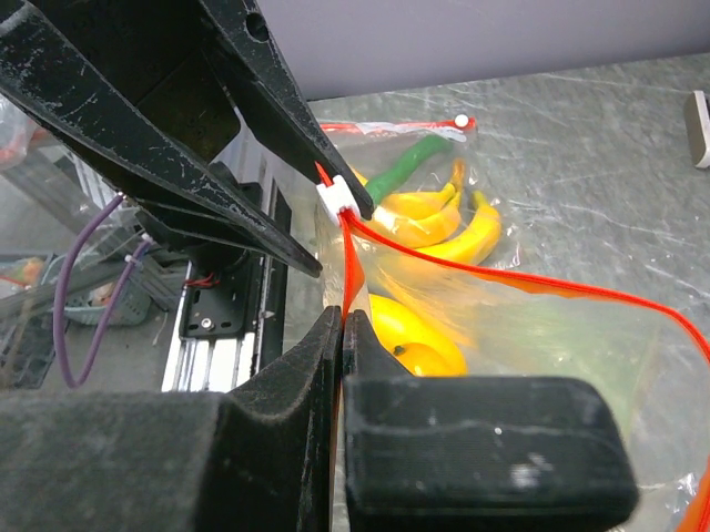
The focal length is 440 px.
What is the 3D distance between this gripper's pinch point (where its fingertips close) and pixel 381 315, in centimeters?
19.7

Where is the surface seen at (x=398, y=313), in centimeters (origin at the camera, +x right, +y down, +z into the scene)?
(2.8, 4.0, 34.5)

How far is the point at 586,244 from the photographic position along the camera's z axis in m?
0.447

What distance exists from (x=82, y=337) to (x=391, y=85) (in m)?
1.316

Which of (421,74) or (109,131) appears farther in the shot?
(421,74)

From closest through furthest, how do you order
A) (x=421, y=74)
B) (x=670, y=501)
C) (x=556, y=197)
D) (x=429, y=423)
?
(x=429, y=423), (x=670, y=501), (x=556, y=197), (x=421, y=74)

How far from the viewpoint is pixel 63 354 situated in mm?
345

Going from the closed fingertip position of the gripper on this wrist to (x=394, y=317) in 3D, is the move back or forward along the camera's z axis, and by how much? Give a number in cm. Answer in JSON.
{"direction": "forward", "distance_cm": 19.2}

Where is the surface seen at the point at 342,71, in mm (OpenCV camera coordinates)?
(-30, -273, 620)

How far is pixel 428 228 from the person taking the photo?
0.407m

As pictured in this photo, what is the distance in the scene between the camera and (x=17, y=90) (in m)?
0.114

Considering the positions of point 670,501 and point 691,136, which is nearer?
point 670,501

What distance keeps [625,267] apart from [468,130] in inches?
9.48

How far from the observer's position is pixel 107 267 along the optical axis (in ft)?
3.404

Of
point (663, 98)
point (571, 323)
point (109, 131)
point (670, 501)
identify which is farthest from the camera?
point (663, 98)

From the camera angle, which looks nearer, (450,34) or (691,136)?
(691,136)

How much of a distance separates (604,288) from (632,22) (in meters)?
0.391

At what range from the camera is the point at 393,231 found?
0.404 meters

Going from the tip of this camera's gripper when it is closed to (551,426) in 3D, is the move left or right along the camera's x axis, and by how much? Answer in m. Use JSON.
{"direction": "right", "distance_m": 0.017}

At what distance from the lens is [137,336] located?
54.03 inches

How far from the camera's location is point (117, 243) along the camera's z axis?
101.6 cm

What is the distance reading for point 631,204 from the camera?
46.4 centimetres

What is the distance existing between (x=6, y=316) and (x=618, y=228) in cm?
91.9

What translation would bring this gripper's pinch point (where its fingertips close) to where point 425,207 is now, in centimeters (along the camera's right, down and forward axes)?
(6.3, -7.0, 27.0)

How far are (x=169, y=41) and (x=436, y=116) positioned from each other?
46.5cm

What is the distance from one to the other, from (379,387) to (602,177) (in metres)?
0.535

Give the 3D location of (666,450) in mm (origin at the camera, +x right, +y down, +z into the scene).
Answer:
(242, 150, 344)
